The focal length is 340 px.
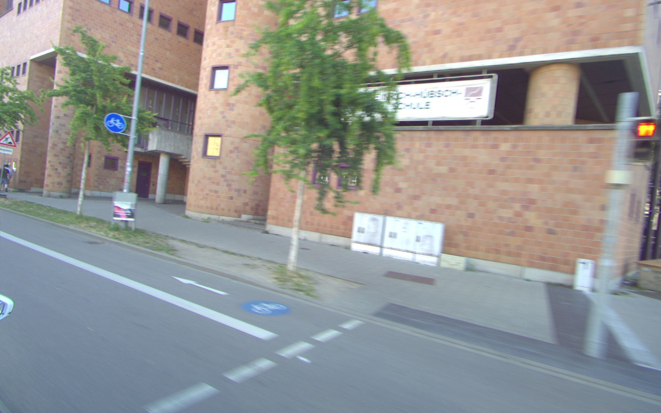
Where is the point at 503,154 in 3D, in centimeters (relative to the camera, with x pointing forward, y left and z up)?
(1068, -540, 187)

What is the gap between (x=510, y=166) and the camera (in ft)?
34.8

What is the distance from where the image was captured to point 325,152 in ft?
23.2

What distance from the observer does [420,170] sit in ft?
39.1

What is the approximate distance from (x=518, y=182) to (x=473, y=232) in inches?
78.0

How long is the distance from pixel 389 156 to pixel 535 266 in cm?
710

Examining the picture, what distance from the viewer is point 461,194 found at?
1125 cm

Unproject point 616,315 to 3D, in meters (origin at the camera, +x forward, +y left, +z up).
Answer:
(7.10, -5.95, -2.00)

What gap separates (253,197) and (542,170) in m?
12.4

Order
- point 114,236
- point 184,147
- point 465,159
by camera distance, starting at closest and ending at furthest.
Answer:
point 114,236
point 465,159
point 184,147

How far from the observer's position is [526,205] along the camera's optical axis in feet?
33.9

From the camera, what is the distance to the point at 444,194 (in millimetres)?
11493

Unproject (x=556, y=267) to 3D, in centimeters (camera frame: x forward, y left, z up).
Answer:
(990, -655, -146)

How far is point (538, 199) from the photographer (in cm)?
1018

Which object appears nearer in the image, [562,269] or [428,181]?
[562,269]

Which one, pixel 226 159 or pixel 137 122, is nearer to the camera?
pixel 137 122

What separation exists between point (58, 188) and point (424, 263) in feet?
71.9

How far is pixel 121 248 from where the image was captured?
29.4 feet

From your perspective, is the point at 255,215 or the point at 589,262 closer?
the point at 589,262

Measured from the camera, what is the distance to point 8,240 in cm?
805

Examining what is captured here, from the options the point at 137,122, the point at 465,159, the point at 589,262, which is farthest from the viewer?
the point at 137,122

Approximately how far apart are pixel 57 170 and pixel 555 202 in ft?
83.6

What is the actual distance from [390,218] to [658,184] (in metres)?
13.4
